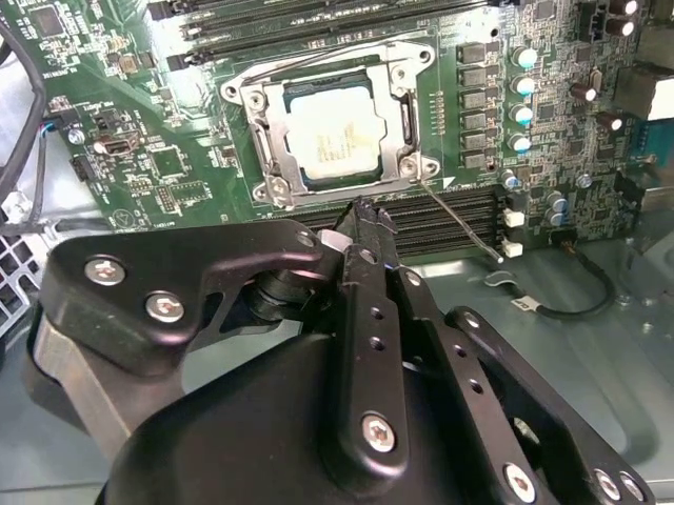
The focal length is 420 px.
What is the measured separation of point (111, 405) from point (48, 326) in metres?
0.018

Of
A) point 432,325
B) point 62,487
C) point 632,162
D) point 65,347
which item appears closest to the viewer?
point 65,347

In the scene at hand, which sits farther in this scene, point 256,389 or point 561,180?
point 561,180

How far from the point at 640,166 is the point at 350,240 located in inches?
7.06

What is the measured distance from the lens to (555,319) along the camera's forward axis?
20.9 centimetres

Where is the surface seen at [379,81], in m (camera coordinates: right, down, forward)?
(0.021, -0.079, 0.194)

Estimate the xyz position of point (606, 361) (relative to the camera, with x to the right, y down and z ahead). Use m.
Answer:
(0.120, 0.049, 0.183)

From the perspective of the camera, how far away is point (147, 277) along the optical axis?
0.074m

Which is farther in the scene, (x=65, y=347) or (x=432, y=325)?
(x=432, y=325)

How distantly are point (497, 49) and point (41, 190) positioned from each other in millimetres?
265

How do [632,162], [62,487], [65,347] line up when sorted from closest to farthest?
[65,347] < [62,487] < [632,162]

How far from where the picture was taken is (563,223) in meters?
0.240

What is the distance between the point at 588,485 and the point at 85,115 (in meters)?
0.247

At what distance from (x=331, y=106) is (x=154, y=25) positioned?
0.289 feet

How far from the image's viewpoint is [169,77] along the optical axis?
0.201 metres

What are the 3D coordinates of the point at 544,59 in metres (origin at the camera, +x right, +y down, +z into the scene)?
(0.098, -0.089, 0.193)

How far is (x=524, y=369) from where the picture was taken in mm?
103

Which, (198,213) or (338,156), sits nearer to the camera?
(338,156)

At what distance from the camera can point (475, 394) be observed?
80mm

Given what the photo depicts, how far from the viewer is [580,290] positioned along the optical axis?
0.713 ft

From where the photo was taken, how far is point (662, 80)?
6.72 inches

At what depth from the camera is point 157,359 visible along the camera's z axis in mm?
66

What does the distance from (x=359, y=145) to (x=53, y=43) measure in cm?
15.2
